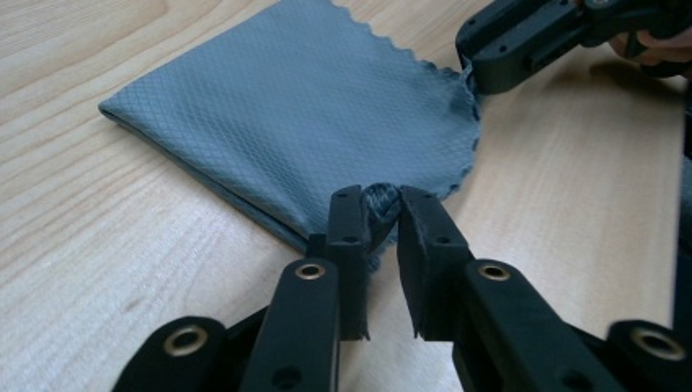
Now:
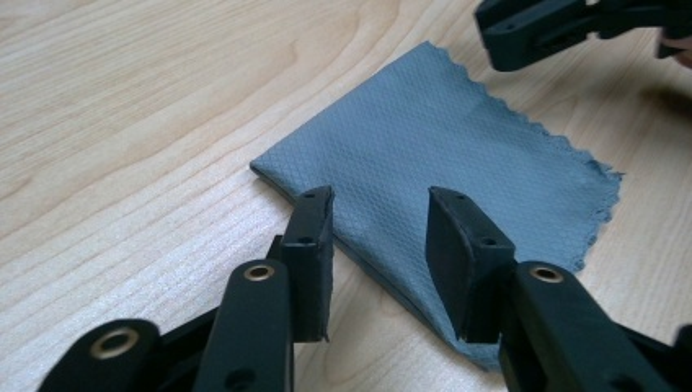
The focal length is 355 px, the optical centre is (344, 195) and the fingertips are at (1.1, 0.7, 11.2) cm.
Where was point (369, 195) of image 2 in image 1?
[237, 130]
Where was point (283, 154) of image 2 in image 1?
[134, 90]
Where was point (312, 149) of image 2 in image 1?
[169, 85]
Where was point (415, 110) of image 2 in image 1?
[292, 50]
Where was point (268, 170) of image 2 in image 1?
[116, 109]
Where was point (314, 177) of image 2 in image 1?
[168, 111]
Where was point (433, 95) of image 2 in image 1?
[313, 36]
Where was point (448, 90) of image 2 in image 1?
[329, 31]
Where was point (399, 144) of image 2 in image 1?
[273, 82]
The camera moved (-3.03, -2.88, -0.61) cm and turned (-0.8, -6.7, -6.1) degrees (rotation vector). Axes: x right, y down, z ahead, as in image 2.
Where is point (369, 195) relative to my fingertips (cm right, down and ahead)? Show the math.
In image 1: (237, 130)
Lens distortion: small
Without the rotation = (237, 130) rotated by (0.8, 6.7, 6.1) degrees = (288, 118)
Shift in x = 288 − 369 = -81 px
Pixels from centre = 288 − 344 = -56 px
Depth = (focal length × move right − pixels from centre × move ahead) ÷ shift = (355 × (-3.03) − (-56) × (-0.61)) ÷ (-81) = (-1075.65 − 34.16) ÷ (-81) = -1109.81 ÷ (-81) = 13.7 cm
Right of the camera = (x − centre x) × depth ÷ focal length = (369 − 344) × 13.7 ÷ 355 = 1.0 cm
Down from the camera = (y − centre y) × depth ÷ focal length = (195 − 195) × 13.7 ÷ 355 = 0.0 cm
From the fingertips = (right, down, depth) − fingertips = (1.0, 0.0, 13.7) − (1.1, 0.7, 11.2) = (-0.1, -0.7, 2.5) cm
Between the fingers? no
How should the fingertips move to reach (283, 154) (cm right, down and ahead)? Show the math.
In image 1: (134, 90)
Lens distortion: small
Without the rotation = (134, 90) rotated by (0.8, 6.7, 6.1) degrees = (197, 72)
Shift in x = 197 − 283 = -86 px
Pixels from centre = 197 − 344 = -147 px
Depth = (focal length × move right − pixels from centre × move ahead) ÷ shift = (355 × (-3.03) − (-147) × (-0.61)) ÷ (-86) = (-1075.65 − 89.67) ÷ (-86) = -1165.32 ÷ (-86) = 13.6 cm
Right of the camera = (x − centre x) × depth ÷ focal length = (283 − 344) × 13.6 ÷ 355 = -2.3 cm
Down from the camera = (y − centre y) × depth ÷ focal length = (154 − 195) × 13.6 ÷ 355 = -1.6 cm
From the fingertips = (right, down, depth) − fingertips = (-2.3, -1.6, 13.6) − (1.1, 0.7, 11.2) = (-3.4, -2.3, 2.4) cm
Between the fingers? no
